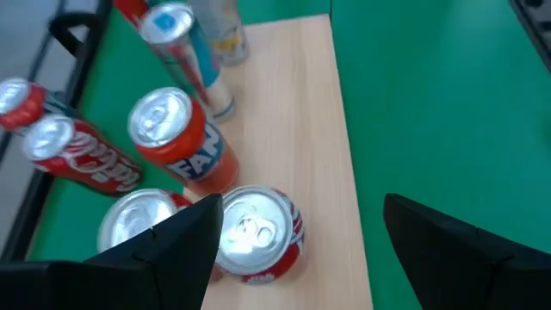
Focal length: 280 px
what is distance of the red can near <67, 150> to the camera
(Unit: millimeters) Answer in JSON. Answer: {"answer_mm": 286}
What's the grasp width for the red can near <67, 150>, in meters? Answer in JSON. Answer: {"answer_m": 0.062}
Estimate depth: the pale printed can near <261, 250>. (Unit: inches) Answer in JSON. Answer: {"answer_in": 6.6}
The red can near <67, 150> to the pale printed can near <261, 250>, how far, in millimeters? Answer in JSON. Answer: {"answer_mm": 248}
